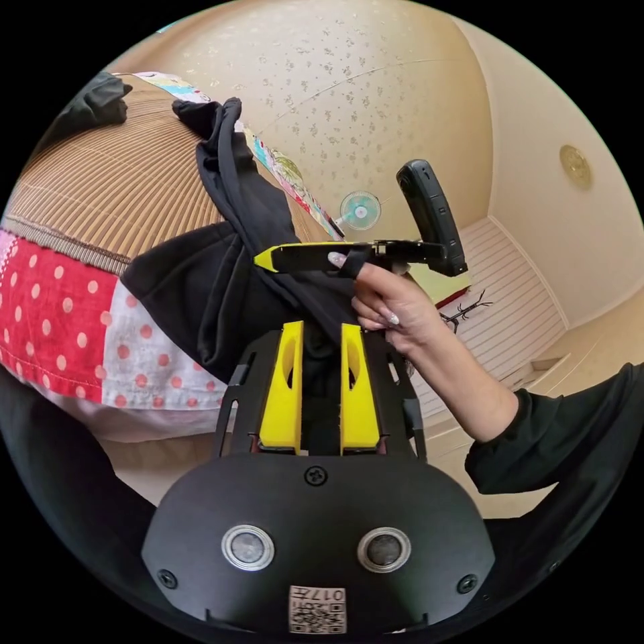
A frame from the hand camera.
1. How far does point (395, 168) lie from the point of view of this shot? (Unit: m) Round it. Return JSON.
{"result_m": 1.84}
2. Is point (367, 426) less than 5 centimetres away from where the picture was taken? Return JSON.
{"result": false}
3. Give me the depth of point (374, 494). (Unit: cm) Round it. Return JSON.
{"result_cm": 4}
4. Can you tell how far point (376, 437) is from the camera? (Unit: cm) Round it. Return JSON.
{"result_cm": 6}
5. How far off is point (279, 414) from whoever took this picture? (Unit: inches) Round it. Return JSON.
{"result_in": 3}
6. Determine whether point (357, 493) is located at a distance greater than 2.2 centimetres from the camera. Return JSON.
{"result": true}
